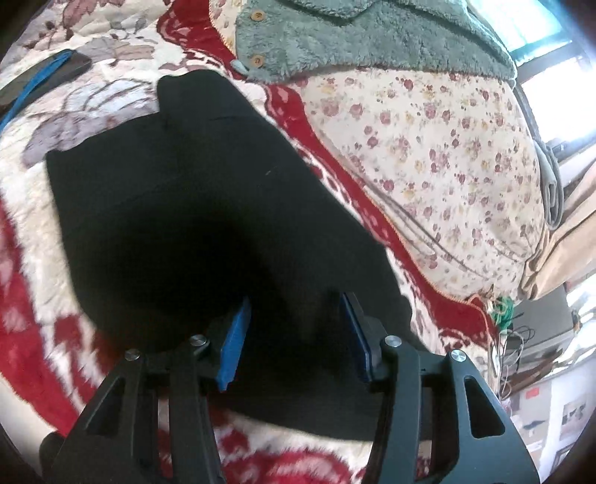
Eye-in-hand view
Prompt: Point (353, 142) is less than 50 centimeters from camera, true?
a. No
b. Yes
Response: b. Yes

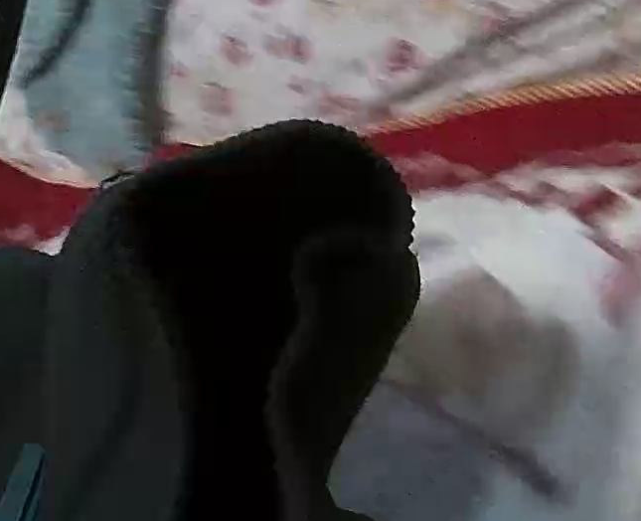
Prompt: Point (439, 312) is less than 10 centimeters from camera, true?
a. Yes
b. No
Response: b. No

